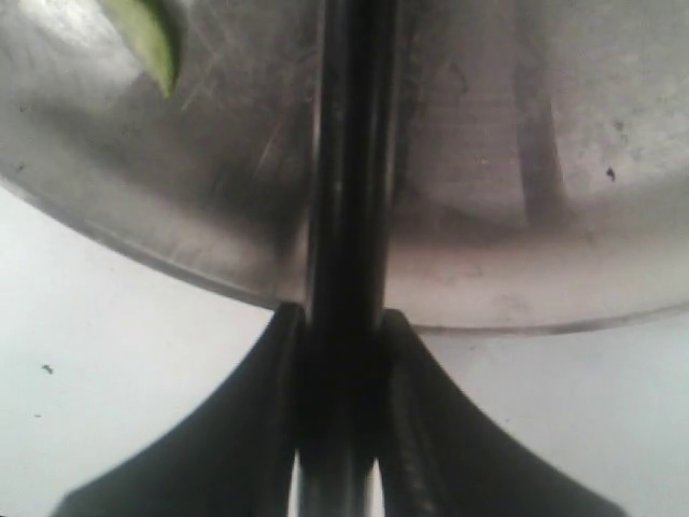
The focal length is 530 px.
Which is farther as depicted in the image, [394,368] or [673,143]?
[673,143]

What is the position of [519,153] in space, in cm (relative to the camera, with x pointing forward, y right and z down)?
(11.5, 3.8, -1.7)

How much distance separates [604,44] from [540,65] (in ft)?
0.040

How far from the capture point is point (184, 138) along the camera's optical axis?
4.57 inches

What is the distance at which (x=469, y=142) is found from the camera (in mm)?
113

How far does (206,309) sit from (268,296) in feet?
0.061

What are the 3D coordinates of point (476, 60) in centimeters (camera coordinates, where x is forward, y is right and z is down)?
(10.6, 2.6, -3.4)

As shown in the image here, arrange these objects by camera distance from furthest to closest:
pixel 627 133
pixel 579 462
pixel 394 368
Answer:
1. pixel 579 462
2. pixel 627 133
3. pixel 394 368

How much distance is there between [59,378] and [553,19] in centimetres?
15.1

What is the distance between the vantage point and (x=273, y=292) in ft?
0.427

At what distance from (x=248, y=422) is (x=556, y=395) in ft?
0.328

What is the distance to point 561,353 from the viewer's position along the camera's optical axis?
0.137m

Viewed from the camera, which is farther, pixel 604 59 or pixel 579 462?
pixel 579 462

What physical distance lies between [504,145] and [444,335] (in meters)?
0.050

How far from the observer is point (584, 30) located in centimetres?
10.4

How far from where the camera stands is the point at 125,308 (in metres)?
0.138

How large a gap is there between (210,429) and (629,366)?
113mm

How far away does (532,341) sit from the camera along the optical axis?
0.447 feet

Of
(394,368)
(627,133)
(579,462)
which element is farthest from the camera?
(579,462)

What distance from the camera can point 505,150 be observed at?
11.5 centimetres

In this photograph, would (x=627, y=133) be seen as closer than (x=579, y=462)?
Yes

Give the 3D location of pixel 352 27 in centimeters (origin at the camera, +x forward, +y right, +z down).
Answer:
(9.2, 0.2, -3.6)

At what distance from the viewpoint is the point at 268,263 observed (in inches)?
5.02
